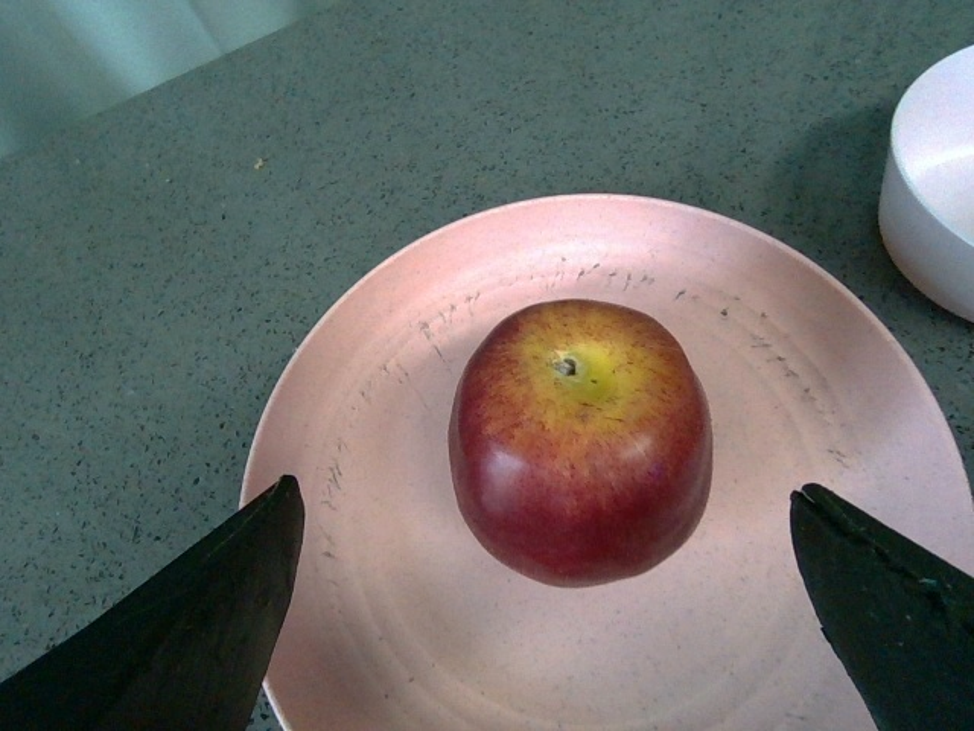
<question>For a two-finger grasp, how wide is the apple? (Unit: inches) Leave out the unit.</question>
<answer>2.7</answer>
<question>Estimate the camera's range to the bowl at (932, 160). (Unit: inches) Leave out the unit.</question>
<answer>9.9</answer>
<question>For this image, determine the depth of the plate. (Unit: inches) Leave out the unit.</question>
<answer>7.8</answer>
